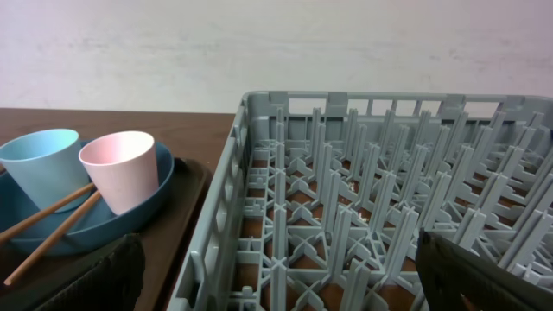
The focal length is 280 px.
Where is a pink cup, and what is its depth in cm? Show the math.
Position in the image: (119, 175)
Opposite edges: (95, 185), (154, 149)
Apparent span = sqrt((154 - 95)^2 + (185 - 149)^2) = 69 px
Real span: about 7.1 cm
Distance from the camera = focal length * real span / apparent span = 280 * 7.1 / 69 = 28.8 cm
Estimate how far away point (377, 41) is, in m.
0.523
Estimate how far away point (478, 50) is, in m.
0.521
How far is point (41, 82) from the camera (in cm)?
60.3
